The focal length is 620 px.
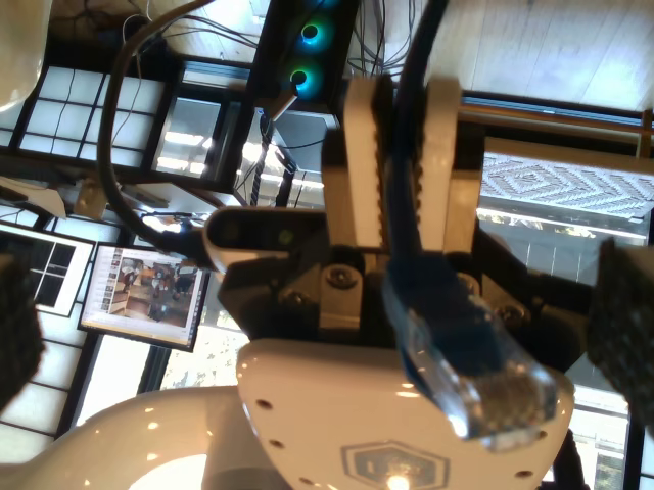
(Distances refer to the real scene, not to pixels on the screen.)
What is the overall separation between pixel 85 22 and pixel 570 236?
206.6 centimetres

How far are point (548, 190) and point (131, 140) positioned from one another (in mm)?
1604

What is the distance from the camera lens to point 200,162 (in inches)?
100.58

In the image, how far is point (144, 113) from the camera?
253.6cm

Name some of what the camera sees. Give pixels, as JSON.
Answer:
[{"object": "plug", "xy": [481, 378]}]

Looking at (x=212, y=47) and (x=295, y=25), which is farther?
(x=212, y=47)

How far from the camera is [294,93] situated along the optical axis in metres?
1.654

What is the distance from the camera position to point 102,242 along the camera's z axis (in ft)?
7.621

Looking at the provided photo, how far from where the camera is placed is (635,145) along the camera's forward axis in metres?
2.199

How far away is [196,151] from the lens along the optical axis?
8.418ft

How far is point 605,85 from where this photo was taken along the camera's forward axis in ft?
6.656

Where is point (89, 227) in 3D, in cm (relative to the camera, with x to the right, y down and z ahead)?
(-93.6, -8.6, 249.1)

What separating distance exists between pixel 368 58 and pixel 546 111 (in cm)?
66.5

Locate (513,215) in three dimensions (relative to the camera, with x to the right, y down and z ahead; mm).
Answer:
(758, -132, 2505)

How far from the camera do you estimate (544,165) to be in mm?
1942

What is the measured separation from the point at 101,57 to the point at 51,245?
31.39 inches

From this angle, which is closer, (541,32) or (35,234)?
(541,32)
